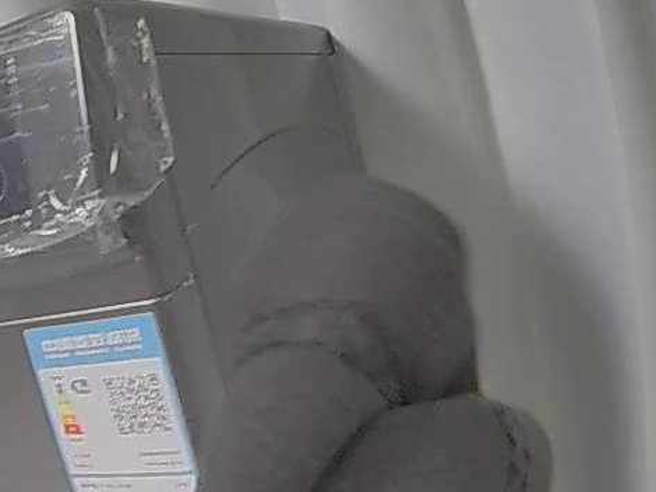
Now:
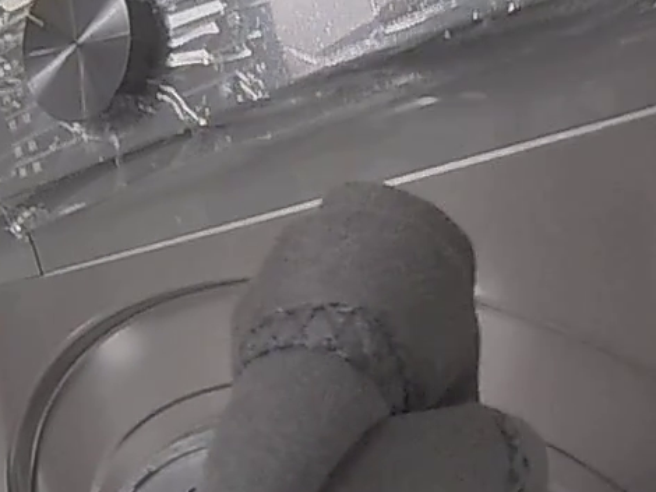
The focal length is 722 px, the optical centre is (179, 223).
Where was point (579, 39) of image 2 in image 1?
out of view
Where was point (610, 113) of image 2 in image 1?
out of view
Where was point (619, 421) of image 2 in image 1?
out of view
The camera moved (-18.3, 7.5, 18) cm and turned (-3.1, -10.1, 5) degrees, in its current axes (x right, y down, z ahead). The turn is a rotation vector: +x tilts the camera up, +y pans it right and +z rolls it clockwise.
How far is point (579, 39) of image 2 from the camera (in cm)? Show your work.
Match in image 1: out of view, so can't triangulate
Depth by eye ≈ 18.2 cm
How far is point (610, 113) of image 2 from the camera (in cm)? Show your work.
Match in image 1: out of view, so can't triangulate
Depth by eye ≈ 18.5 cm
